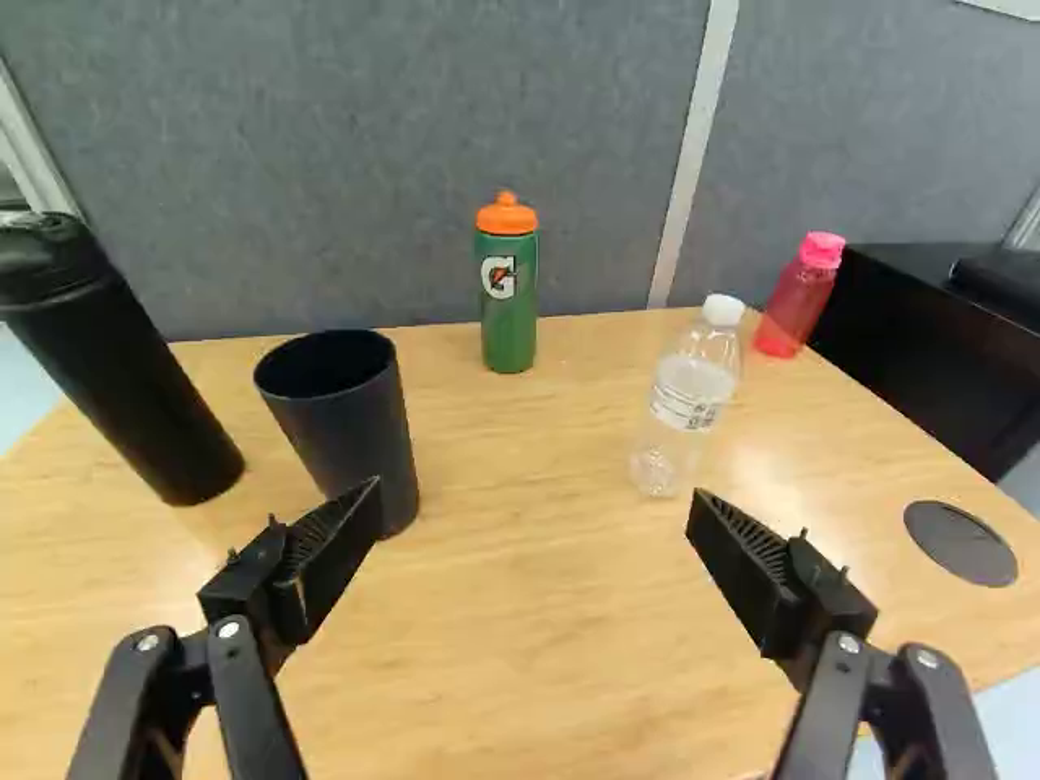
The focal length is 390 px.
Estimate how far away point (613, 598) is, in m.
0.311
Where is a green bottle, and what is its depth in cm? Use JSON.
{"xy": [507, 226], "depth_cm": 42.5}
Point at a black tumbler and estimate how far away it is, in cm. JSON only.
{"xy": [322, 377], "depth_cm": 30.5}
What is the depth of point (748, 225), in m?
0.683
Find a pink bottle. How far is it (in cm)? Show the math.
Position in the image: (800, 296)
Edges: (777, 282), (823, 305)
Span in the image = √((823 − 777)² + (305 − 282)²) = 51 px
Physical span ≈ 6.9 cm
Distance = focal length × physical span ÷ span in the image = 390 × 6.9 ÷ 51 = 52.8 cm
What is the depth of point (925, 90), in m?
0.592
